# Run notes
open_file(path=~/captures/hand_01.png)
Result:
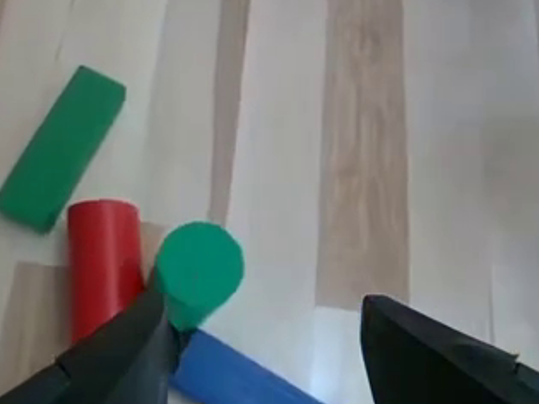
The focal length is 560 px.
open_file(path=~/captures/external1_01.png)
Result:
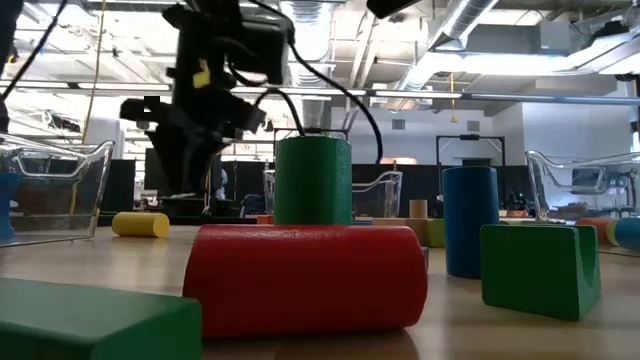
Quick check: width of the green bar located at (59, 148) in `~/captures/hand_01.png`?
0.026 m
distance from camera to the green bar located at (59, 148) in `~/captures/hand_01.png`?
0.237 m
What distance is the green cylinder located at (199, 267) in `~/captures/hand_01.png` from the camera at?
0.184 m
